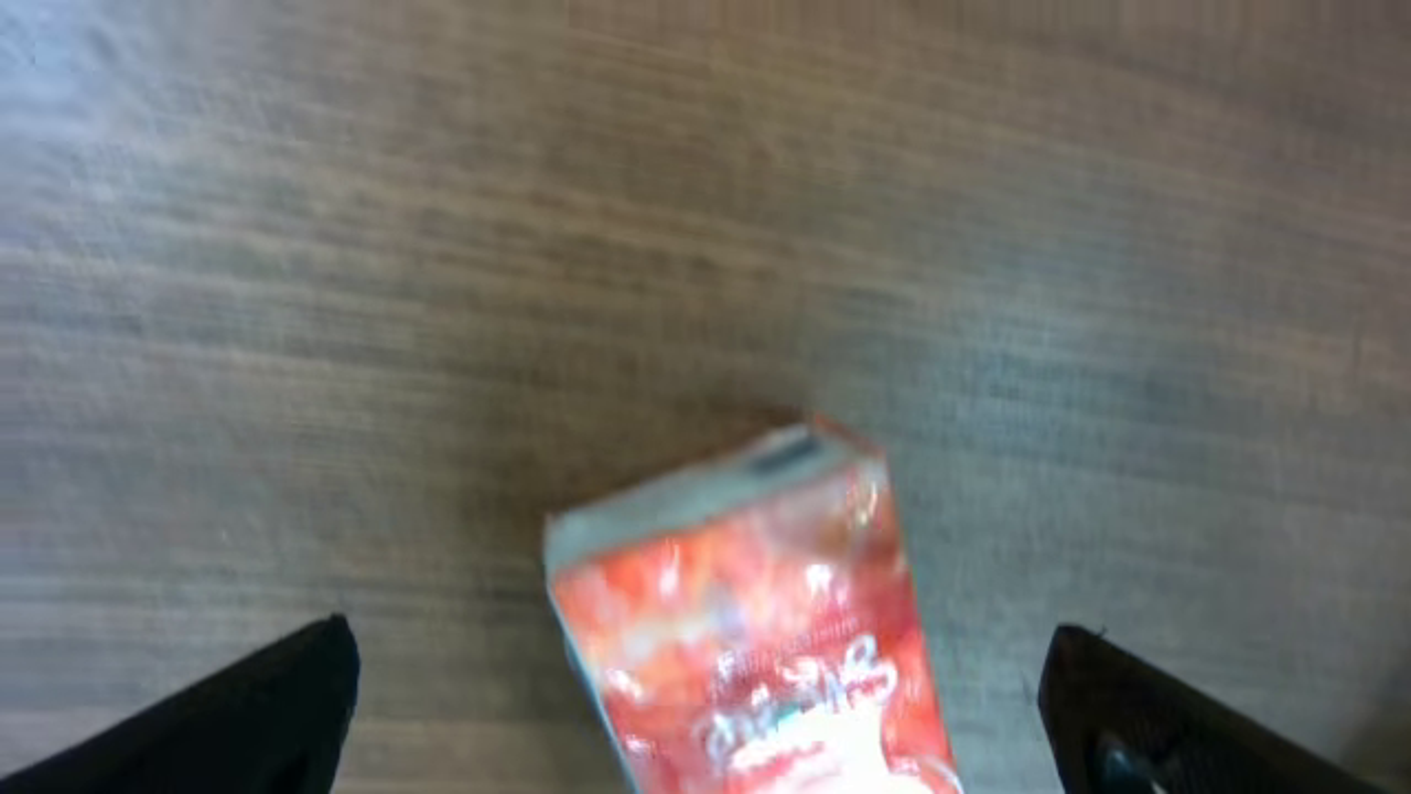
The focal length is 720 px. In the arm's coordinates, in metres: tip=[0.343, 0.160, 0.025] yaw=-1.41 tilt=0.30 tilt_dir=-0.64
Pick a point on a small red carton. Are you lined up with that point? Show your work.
Small red carton: at (739, 607)
Going straight down, the gripper lands at: (693, 646)
Error right in the image ≈ 0.007 m
Error up in the image ≈ 0.005 m
Image right, in the arm's axes = (cos(yaw), sin(yaw)) = (cos(-1.41), sin(-1.41)) = (0.160, -0.987)
Image up, in the arm's axes = (-sin(yaw), cos(yaw)) = (0.987, 0.160)
Move = error right × image right + error up × image up = 0.007 × (0.160, -0.987) + 0.005 × (0.987, 0.160) = (0.006, -0.006) m
Goal = tip + move = (0.343, 0.160) + (0.006, -0.006) = (0.349, 0.154) m
Distance to move = √(0.006² + (-0.006)²) = 0.008 m
Lined up (within 0.02 m)? 0.008 < 0.02, so yes
